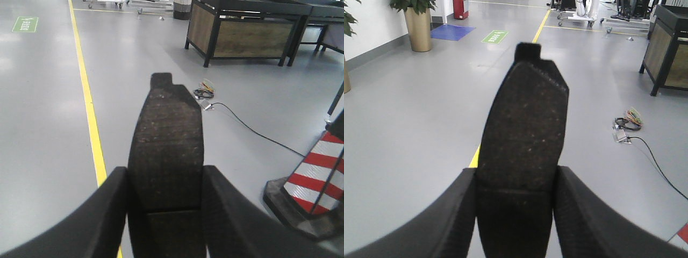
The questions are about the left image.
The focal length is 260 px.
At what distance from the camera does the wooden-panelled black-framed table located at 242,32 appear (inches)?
118.2 inches
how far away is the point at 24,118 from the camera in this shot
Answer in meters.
1.842 meters
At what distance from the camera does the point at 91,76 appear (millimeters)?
2530 millimeters
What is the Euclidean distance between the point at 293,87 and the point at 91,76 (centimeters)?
212.0 centimeters
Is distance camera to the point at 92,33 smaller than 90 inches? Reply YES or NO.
NO
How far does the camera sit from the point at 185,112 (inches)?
4.8 inches
